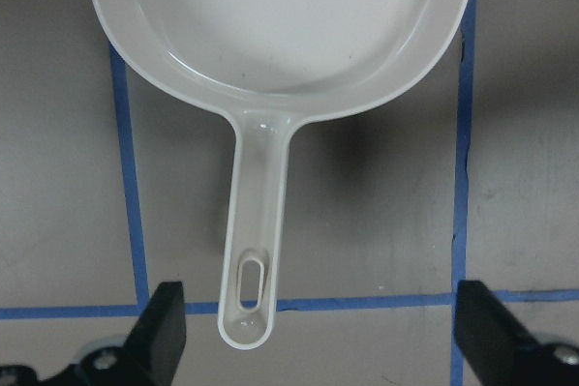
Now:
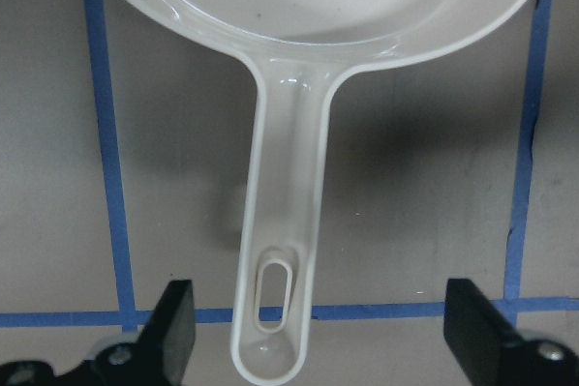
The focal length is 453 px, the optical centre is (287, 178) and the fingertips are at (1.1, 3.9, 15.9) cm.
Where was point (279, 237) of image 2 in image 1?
[254, 241]
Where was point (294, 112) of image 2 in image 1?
[264, 150]
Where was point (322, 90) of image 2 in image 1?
[284, 134]
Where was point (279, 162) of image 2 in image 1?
[253, 186]
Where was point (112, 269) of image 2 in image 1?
[132, 270]
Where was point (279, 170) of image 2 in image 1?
[253, 192]
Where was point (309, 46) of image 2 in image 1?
[282, 96]
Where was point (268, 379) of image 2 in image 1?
[245, 344]
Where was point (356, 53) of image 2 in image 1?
[313, 103]
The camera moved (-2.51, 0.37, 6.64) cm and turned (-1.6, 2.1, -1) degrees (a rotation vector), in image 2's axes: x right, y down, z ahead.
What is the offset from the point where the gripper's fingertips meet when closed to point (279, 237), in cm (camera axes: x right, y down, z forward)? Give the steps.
Same point in image 1: (254, 241)
Lens distortion: small
Without the rotation = (254, 241) rotated by (1.6, -2.1, 1) degrees = (236, 228)
Disparity in x = 236 - 279 = -43 px
Pixels from centre = 236 - 287 = -51 px
Depth = (focal length * move right - pixels from centre * move ahead) / disparity = (453 * (-2.51) - (-51) * 6.64) / (-43) = (-1137.03 - (-338.64)) / (-43) = -798.39 / (-43) = 18.6 cm
Right of the camera = (x - centre x) * depth / focal length = (279 - 287) * 18.6 / 453 = -0.3 cm
Down from the camera = (y - centre y) * depth / focal length = (237 - 178) * 18.6 / 453 = 2.4 cm
From the fingertips = (right, down, depth) - fingertips = (-0.3, 2.4, 18.6) - (1.1, 3.9, 15.9) = (-1.4, -1.5, 2.7) cm
Between the fingers? no
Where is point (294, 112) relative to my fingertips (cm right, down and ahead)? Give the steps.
Same point in image 1: (264, 150)
Lens distortion: small
Without the rotation = (264, 150) rotated by (1.6, -2.1, 1) degrees = (248, 137)
Disparity in x = 248 - 294 = -46 px
Pixels from centre = 248 - 287 = -39 px
Depth = (focal length * move right - pixels from centre * move ahead) / disparity = (453 * (-2.51) - (-39) * 6.64) / (-46) = (-1137.03 - (-258.96)) / (-46) = -878.07 / (-46) = 19.1 cm
Right of the camera = (x - centre x) * depth / focal length = (294 - 287) * 19.1 / 453 = 0.3 cm
Down from the camera = (y - centre y) * depth / focal length = (112 - 178) * 19.1 / 453 = -2.8 cm
From the fingertips = (right, down, depth) - fingertips = (0.3, -2.8, 19.1) - (1.1, 3.9, 15.9) = (-0.8, -6.7, 3.2) cm
Between the fingers? no
